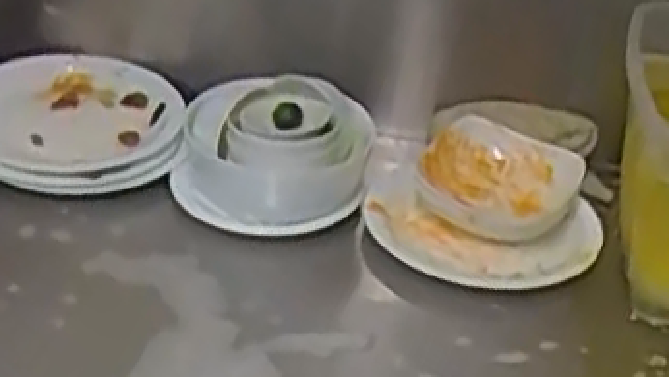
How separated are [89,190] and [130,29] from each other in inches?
11.39

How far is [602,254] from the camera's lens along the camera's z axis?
3.747 feet

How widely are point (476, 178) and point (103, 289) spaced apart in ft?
1.369

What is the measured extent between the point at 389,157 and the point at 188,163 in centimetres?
28.6

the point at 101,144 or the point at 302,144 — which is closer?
the point at 302,144

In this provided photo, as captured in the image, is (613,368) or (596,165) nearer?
(613,368)

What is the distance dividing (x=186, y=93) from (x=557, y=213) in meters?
0.447

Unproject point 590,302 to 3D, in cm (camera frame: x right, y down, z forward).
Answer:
(24.1, 10.7, 107.2)

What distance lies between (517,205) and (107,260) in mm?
423

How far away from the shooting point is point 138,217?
3.789 ft

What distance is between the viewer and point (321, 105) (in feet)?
3.755

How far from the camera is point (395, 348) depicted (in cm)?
101.5

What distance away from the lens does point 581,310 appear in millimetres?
1063

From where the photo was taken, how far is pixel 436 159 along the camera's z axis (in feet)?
4.058

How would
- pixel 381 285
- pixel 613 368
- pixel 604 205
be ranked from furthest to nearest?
pixel 604 205 → pixel 381 285 → pixel 613 368

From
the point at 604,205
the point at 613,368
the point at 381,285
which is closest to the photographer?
the point at 613,368

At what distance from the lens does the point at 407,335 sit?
1039 millimetres

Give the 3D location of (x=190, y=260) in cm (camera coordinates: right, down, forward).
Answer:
(-13.4, 6.7, 107.7)

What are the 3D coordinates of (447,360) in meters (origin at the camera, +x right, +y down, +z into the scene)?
(0.098, 0.149, 0.987)

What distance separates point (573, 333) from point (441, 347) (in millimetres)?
120

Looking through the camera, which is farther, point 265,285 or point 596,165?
point 596,165

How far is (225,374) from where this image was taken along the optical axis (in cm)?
93.4

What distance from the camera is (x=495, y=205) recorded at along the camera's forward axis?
1.198 meters
